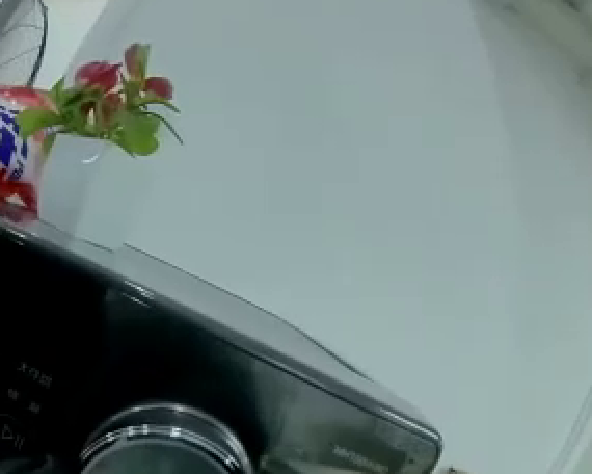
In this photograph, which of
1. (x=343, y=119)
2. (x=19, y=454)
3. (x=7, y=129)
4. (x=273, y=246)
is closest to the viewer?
(x=19, y=454)

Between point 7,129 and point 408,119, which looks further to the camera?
point 408,119

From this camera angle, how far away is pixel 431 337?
2.918ft

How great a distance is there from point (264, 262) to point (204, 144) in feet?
1.242

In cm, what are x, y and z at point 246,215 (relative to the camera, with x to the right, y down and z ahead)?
(-12.9, -6.0, 86.2)

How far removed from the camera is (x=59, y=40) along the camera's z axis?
1075mm

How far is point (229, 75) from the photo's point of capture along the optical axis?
3.104 ft

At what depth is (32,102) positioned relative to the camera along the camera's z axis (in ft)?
0.876

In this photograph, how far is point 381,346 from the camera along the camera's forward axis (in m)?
0.858

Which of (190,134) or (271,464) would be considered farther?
(190,134)

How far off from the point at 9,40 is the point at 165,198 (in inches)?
59.51

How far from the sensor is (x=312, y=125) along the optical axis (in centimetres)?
94.5

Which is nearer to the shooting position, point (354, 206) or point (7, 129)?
point (7, 129)

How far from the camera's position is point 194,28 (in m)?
0.961

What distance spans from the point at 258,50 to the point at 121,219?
957 mm

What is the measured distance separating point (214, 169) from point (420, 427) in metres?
0.843

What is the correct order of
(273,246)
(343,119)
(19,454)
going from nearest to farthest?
(19,454) → (273,246) → (343,119)

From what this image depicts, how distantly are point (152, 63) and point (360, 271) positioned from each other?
88.1 cm

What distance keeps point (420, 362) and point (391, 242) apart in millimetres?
330

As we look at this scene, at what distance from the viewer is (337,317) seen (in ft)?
2.788

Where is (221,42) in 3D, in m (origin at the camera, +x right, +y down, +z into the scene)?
(-0.187, -0.627, 0.963)

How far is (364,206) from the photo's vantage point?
3.014ft

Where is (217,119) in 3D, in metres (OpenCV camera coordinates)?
(-0.208, -0.348, 0.911)
